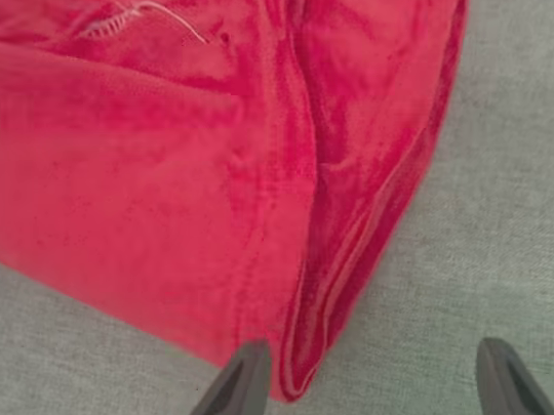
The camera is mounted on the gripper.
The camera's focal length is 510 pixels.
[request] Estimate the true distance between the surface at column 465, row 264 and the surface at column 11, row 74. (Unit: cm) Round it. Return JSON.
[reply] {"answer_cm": 16}
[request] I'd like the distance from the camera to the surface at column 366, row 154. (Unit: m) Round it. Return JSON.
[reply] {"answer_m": 0.15}
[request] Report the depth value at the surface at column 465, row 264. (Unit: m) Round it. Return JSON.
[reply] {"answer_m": 0.14}
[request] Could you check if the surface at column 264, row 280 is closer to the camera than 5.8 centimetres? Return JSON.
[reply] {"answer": false}
